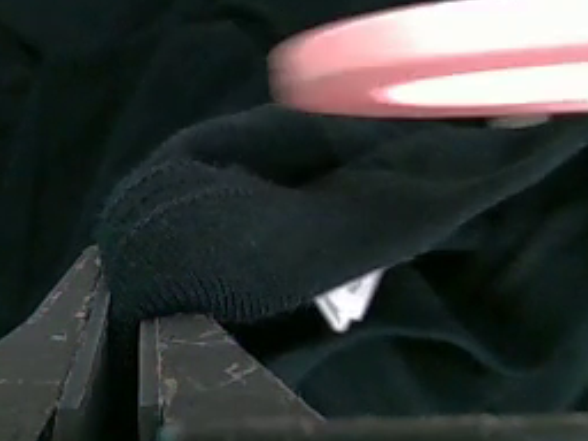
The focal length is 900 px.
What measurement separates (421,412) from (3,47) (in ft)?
0.62

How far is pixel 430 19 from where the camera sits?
0.12 meters

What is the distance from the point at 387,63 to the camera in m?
0.12

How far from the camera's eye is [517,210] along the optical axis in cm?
29.3

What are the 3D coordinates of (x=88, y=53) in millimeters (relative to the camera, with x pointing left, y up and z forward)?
(75, 60, 317)

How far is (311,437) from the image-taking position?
35 millimetres

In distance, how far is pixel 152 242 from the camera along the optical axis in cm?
12.0

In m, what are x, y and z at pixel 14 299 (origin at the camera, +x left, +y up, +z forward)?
(0.099, -0.028, 0.309)

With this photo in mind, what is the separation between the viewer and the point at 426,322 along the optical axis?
24.7cm

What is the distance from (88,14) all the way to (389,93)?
20.2 cm

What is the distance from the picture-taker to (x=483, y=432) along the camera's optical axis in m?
0.04

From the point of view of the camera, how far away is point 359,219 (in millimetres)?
156

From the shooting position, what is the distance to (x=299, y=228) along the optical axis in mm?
141

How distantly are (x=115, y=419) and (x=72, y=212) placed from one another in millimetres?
205

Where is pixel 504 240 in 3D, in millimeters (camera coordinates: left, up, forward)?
(-64, -6, 292)

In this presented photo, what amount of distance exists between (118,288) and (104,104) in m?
0.21
